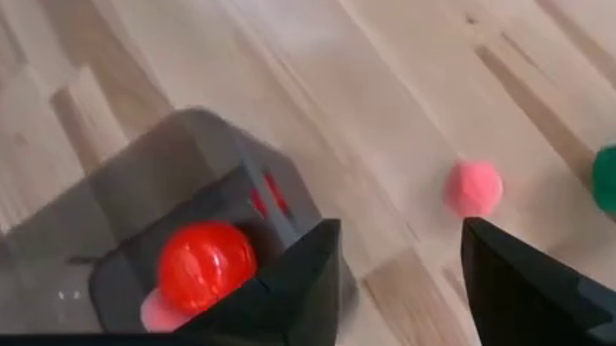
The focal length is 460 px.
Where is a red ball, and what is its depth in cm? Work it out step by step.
Position in the image: (207, 261)
Edge pixels: (161, 290), (244, 235)
Size in the image = sqrt((244 - 161)^2 + (290 - 235)^2) = 100 px
True size: about 5.4 cm
Distance = focal length * true size / size in the image = 460 * 5.4 / 100 = 24.8 cm
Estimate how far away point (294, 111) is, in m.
0.296
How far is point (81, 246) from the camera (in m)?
0.295
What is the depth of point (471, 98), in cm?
26.6
